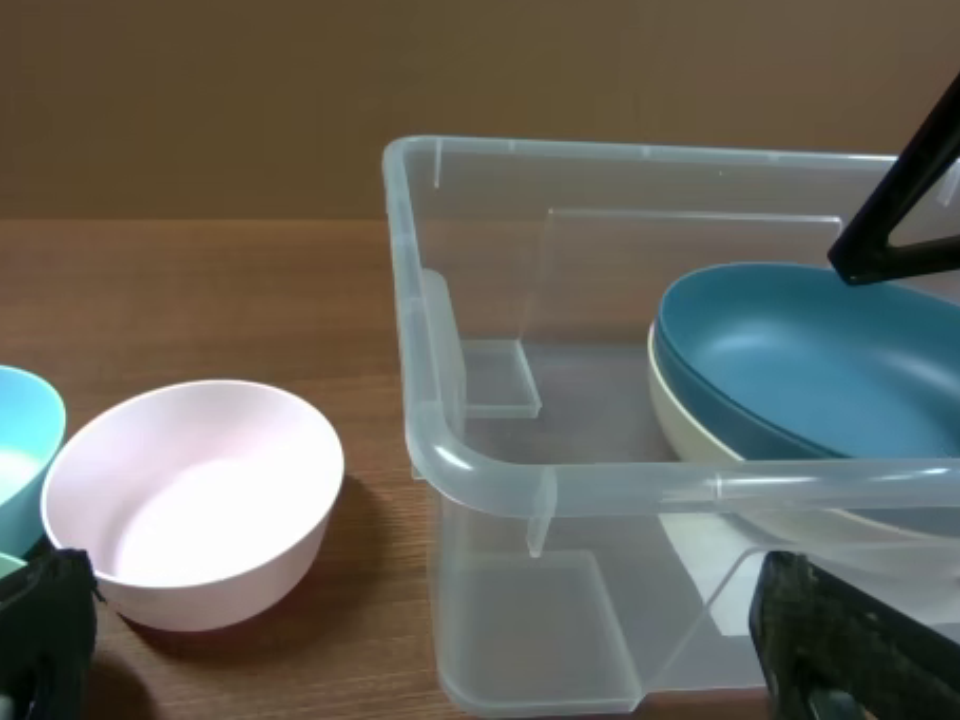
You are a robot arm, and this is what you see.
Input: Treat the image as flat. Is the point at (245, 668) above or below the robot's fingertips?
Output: Below
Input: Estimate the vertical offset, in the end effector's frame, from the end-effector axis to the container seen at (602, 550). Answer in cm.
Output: Down 6.2 cm
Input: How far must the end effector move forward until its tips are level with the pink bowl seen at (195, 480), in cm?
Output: 19.6 cm
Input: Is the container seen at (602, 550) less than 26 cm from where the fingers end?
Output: Yes
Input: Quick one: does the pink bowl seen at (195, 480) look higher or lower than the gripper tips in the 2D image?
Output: Higher
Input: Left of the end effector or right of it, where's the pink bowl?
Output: Left
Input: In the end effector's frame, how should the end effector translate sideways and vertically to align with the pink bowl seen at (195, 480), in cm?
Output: Left 11.2 cm; down 13.3 cm
